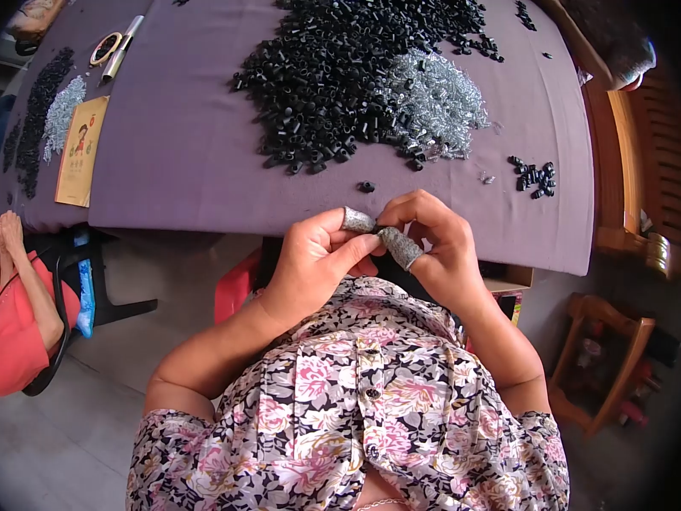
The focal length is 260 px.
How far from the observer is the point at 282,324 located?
0.748 ft

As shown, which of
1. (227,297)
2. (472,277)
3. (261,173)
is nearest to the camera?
(472,277)

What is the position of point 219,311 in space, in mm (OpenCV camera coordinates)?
(-175, 80, 342)

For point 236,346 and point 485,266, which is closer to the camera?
point 236,346

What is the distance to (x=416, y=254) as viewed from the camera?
221mm

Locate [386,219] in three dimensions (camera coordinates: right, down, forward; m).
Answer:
(0.042, -0.033, 0.235)

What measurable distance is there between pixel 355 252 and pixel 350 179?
105 millimetres

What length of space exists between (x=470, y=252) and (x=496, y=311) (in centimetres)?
8.3

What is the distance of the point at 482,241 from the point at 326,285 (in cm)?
23.0

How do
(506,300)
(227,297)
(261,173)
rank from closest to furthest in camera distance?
(261,173), (227,297), (506,300)

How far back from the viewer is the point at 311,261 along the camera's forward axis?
0.222 metres

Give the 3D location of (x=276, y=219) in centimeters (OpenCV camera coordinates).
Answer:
(-7.4, -4.2, 29.6)

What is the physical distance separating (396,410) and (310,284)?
12.8cm

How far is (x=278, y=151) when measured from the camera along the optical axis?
0.906ft

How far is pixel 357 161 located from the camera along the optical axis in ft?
0.962

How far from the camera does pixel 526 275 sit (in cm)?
72.0

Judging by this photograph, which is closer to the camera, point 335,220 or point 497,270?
point 335,220

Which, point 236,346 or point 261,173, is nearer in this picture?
point 236,346

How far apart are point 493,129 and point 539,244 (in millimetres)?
185

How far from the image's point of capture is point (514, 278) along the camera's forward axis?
0.787m

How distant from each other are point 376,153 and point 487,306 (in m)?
0.208

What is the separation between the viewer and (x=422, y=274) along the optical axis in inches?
8.75

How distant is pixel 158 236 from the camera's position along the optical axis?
2.708 feet
